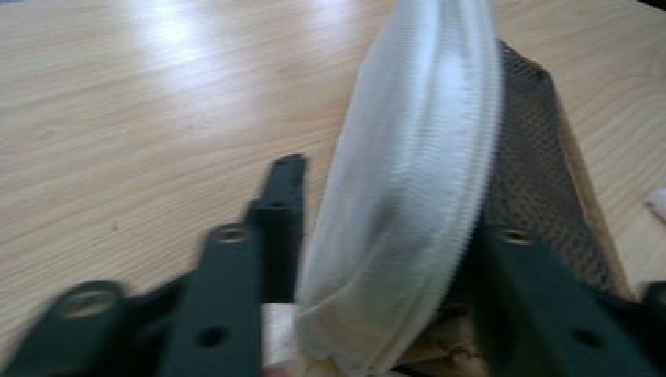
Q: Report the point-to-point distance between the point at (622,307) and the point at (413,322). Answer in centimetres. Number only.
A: 3.9
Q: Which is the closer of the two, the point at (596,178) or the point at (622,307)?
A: point at (622,307)
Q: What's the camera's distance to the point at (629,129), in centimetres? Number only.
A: 25.8
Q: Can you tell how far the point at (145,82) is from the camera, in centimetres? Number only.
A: 24.9
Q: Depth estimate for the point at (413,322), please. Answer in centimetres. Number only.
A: 7.8
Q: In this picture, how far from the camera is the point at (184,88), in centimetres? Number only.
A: 24.9
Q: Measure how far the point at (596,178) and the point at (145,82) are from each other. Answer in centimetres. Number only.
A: 31.9
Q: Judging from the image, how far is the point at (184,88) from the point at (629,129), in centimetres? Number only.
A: 33.6
